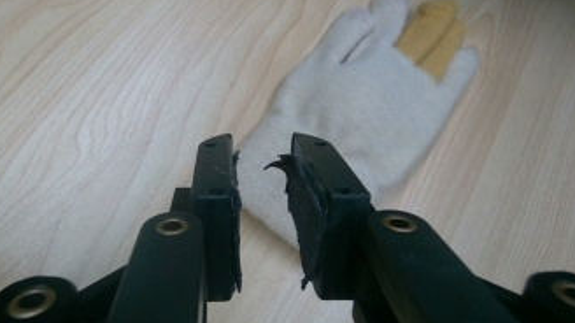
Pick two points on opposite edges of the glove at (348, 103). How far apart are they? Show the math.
True size ≈ 8.8 cm
Endpoints: (300, 63), (418, 162)
Size in the image = √((418 − 300)² + (162 − 63)²) = 154 px
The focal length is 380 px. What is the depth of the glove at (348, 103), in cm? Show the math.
Depth = focal length × true size / size in the image = 380 × 8.8 / 154 = 21.7 cm
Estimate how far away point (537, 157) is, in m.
0.232
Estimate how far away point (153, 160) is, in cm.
20.2
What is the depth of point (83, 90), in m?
0.214
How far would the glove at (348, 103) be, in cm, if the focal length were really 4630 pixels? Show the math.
Depth = focal length × true size / size in the image = 4630 × 8.8 / 154 = 264.6 cm
